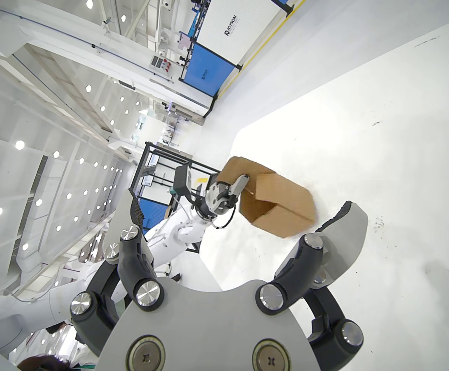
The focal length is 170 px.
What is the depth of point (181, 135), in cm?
535.2
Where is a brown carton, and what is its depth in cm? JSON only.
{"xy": [282, 210], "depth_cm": 29.3}
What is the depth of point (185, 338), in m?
0.051
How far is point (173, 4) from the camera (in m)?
3.791
